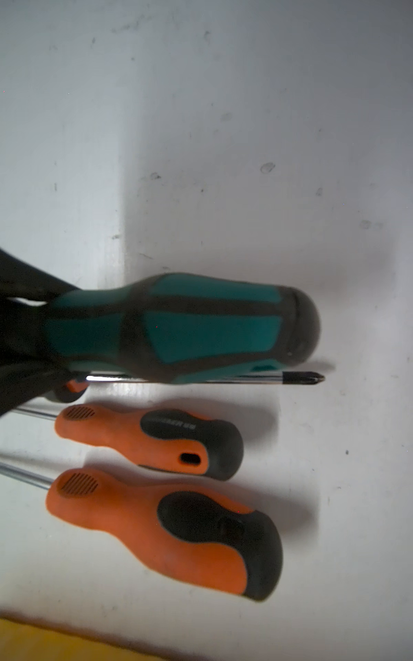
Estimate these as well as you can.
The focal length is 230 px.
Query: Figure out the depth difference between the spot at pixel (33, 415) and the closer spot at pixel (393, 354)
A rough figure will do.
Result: ~4 cm
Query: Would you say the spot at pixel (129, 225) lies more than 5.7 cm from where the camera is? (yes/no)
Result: yes
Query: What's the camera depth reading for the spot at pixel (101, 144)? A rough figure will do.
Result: ~11 cm
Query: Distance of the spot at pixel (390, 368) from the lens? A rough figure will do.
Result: ~9 cm
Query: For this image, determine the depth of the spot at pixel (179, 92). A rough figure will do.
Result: ~10 cm
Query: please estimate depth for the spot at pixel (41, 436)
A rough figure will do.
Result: ~13 cm
